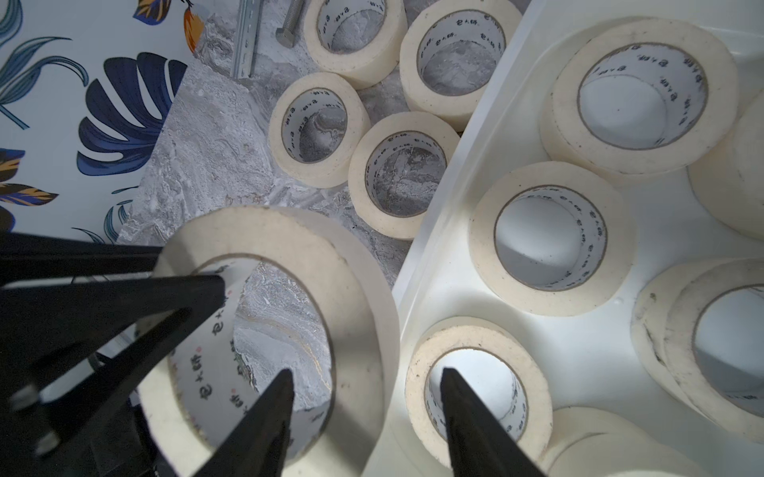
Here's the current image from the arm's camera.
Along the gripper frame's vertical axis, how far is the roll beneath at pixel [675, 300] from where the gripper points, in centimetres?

Go 4 centimetres down.

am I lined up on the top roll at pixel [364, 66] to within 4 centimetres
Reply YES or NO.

NO

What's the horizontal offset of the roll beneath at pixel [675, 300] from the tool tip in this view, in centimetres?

Best guess: 22 centimetres to the right.

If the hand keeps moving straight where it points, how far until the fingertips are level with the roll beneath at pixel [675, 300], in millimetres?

Approximately 92 millimetres.

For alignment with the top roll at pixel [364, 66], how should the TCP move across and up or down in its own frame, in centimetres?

You'd move 1 centimetre to the left and 11 centimetres up.

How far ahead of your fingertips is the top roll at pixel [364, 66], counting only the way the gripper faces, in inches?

Estimated 11 inches.

